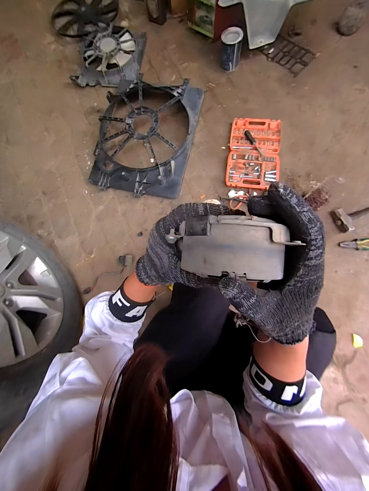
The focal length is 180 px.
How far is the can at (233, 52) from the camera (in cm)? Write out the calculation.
Edges: (233, 26), (226, 72)
Physical size ≈ 24.4 cm
Size in pixels = √((233 − 226)² + (72 − 26)²) = 47 px
Distance = focal length × physical size ÷ size in pixels = 180 × 24.4 ÷ 47 = 93.4 cm
